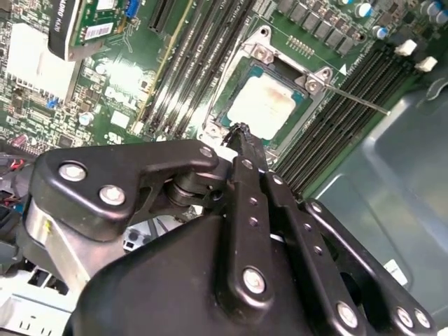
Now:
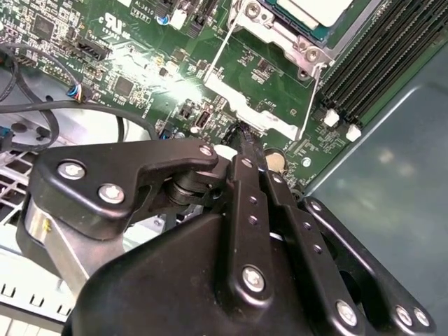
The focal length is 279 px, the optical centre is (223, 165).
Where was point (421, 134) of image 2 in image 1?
[337, 216]
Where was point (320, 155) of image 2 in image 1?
hidden
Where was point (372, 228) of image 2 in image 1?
hidden
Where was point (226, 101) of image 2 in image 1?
hidden
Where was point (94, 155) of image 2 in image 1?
on the gripper
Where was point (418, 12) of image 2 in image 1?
[334, 127]
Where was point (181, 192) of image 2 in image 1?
moved
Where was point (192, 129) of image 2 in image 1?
hidden
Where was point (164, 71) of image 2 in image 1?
hidden
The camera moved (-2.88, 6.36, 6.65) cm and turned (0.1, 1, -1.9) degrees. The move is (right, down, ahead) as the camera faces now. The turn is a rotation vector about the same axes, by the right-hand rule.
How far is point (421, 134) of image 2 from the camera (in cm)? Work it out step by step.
In image 1: (337, 216)
Lens distortion: small
With the camera's turn undone = (337, 216) rotated by (-0.1, -1, 1.9) degrees = (330, 220)
Parallax in x = 330 - 421 = -91 px
Pixels from centre = 330 - 223 = 107 px
Depth = (focal length * move right - pixels from centre * move ahead) / parallax = (279 * (-2.88) - 107 * 6.65) / (-91) = (-803.52 - 711.55) / (-91) = -1515.07 / (-91) = 16.6 cm
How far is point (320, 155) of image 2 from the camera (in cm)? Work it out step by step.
In image 1: hidden, so can't triangulate
Estimated depth: about 22.0 cm
